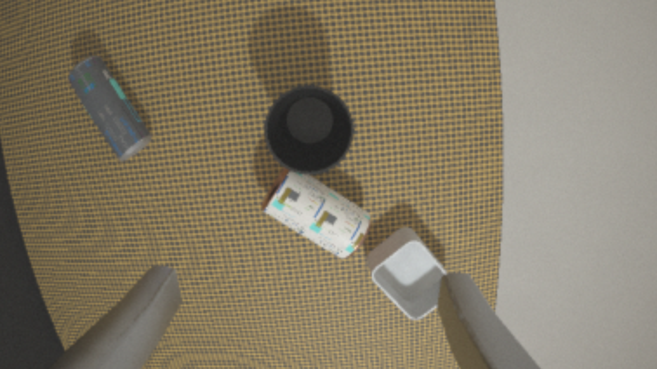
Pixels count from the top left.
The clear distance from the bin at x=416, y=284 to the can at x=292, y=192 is 38 mm.
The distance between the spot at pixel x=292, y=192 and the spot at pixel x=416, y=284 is 238 mm.
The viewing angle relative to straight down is 15 degrees.
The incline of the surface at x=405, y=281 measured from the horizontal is 0 degrees.
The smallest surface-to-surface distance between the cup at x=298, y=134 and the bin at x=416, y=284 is 149 mm.
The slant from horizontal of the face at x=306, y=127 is 0 degrees.
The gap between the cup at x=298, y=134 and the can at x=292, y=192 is 17 mm.
